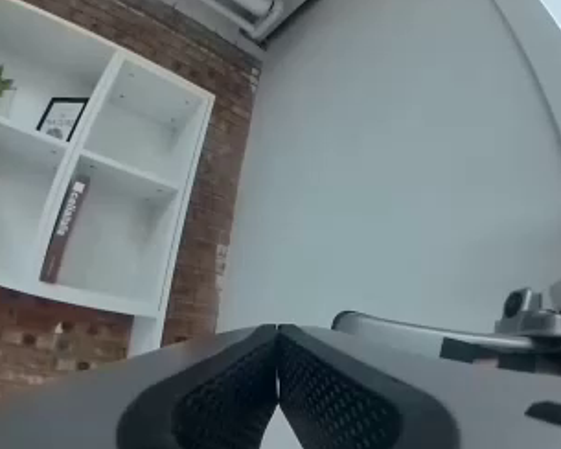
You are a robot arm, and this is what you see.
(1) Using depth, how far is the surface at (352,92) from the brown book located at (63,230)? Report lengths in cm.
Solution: approximately 86.5 centimetres
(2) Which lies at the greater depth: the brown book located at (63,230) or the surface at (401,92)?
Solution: the surface at (401,92)
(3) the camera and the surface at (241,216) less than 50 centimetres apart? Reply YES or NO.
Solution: NO
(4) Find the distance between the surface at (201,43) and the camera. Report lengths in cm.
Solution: approximately 112.3 centimetres
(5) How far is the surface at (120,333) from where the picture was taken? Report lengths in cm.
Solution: approximately 80.3 centimetres
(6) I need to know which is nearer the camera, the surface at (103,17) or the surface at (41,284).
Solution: the surface at (41,284)
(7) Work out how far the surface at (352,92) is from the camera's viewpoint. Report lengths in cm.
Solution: approximately 79.9 centimetres
